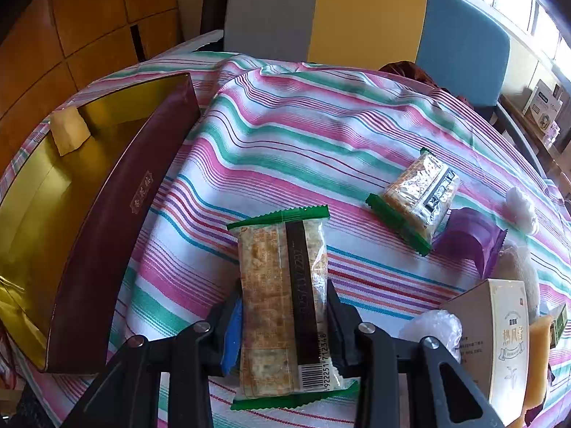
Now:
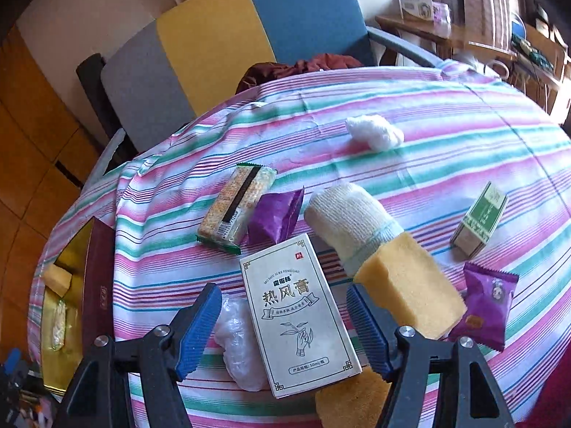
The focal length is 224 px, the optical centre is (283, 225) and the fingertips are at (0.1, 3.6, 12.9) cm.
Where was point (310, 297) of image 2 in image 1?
[521, 345]
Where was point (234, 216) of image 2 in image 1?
[434, 208]
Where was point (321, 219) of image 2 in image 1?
[516, 272]
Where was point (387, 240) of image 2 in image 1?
[539, 314]
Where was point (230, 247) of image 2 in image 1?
[422, 241]
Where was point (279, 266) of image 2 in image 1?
[512, 305]
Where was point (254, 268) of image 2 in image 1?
[498, 296]
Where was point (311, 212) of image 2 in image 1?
[509, 260]
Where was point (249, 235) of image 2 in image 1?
[438, 241]
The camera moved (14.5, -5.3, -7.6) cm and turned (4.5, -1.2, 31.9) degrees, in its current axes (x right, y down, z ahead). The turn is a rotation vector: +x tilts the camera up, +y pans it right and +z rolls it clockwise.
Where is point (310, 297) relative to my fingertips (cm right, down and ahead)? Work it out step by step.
Match in image 1: (521, 345)
Lens distortion: too large to triangulate
Depth ~ 12.6 cm
Right of the camera ~ 1.6 cm
Down from the camera ~ 4.2 cm
From the fingertips = (right, down, depth) - fingertips = (1.6, 4.2, 12.6) - (0.1, 3.6, 12.9) = (1.5, 0.6, -0.3) cm
Would closing now pinch that exact spot? yes
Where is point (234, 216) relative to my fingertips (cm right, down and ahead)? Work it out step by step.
Match in image 1: (434, 208)
Lens distortion: too large to triangulate
Depth ~ 21.6 cm
Right of the camera ~ -4.9 cm
Down from the camera ~ -0.8 cm
From the fingertips = (right, down, depth) - fingertips = (-4.9, -0.8, 21.6) - (0.1, 3.6, 12.9) = (-5.0, -4.4, 8.7) cm
Would closing now pinch that exact spot? no
